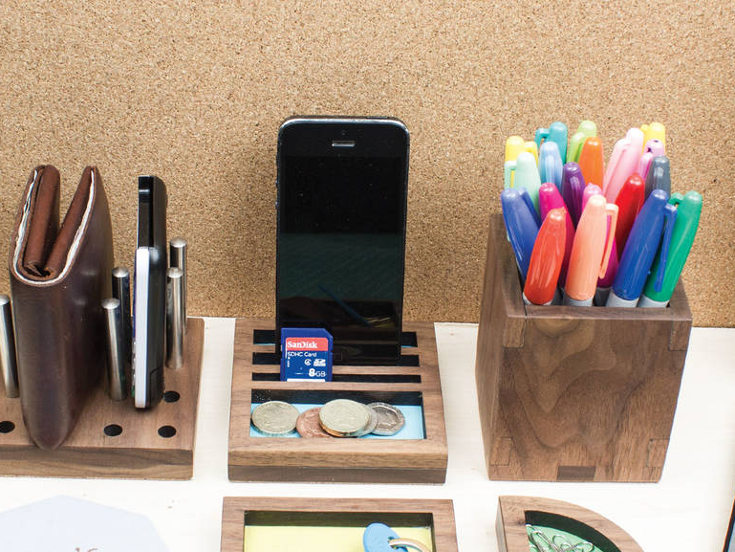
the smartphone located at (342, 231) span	113 mm
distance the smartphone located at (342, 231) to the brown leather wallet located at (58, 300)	141 mm
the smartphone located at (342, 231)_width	59 mm
